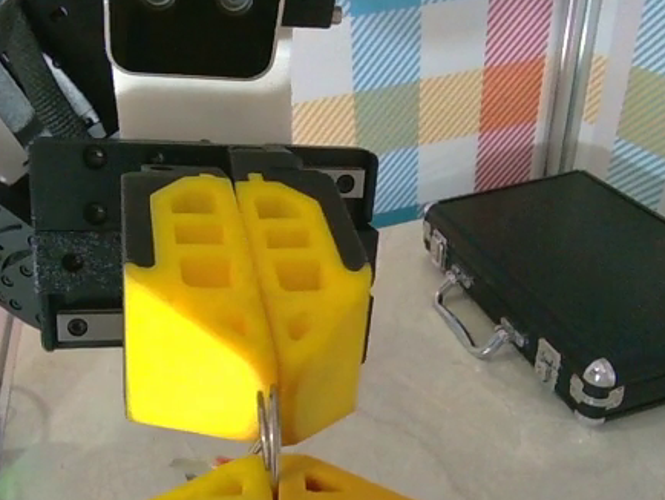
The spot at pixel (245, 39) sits 14.7 centimeters from the camera.
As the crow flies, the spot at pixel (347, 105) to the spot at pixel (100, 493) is 51.5 centimeters.
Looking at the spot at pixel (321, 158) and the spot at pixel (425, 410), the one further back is the spot at pixel (425, 410).
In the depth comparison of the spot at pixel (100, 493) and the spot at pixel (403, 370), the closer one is the spot at pixel (100, 493).
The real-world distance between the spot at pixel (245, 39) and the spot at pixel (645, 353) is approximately 43.4 centimeters.
